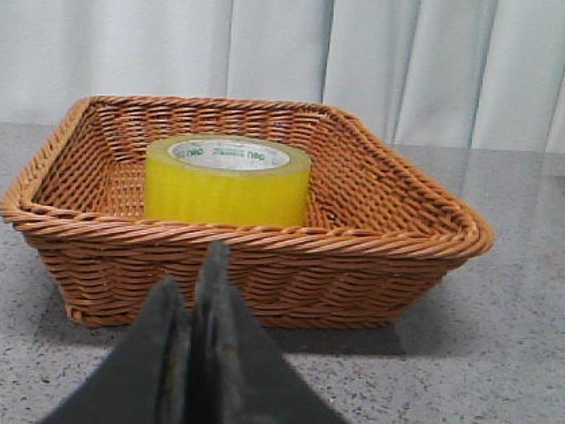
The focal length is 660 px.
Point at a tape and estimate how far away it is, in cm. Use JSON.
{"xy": [206, 177], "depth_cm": 39.3}
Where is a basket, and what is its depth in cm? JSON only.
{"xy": [401, 244], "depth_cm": 30.0}
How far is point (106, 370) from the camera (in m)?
0.086
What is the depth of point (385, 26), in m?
0.759
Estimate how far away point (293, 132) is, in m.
0.616
